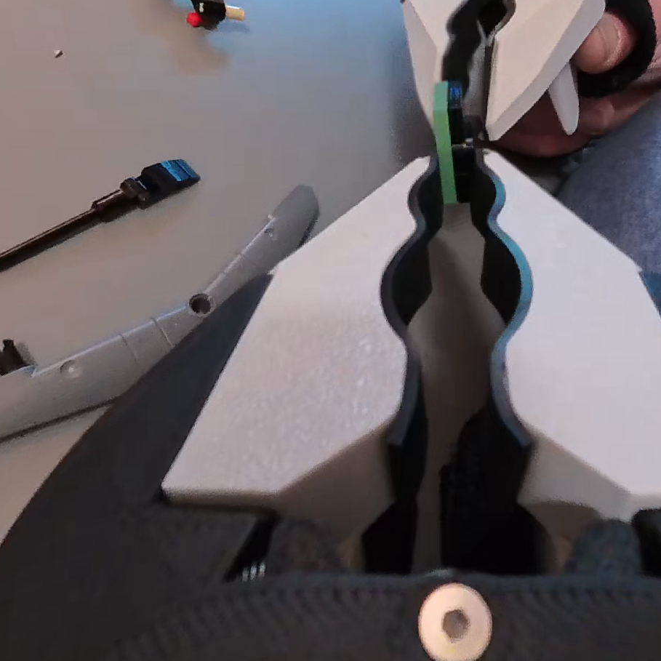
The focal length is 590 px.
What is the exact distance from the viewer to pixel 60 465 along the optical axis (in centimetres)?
7.8

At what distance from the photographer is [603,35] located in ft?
0.54

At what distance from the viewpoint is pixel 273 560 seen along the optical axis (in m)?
0.07

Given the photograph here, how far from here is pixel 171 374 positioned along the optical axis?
0.09 meters

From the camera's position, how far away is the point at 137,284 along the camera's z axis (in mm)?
169

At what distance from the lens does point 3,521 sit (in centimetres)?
14.0

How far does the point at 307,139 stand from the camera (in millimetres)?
217

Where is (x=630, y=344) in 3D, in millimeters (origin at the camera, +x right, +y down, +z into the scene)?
(42, 2, 76)

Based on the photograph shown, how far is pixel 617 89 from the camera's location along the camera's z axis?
0.19 m

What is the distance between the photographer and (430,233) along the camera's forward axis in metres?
0.12

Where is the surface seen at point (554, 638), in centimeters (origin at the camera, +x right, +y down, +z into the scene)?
(1.9, 2.5, 5.1)
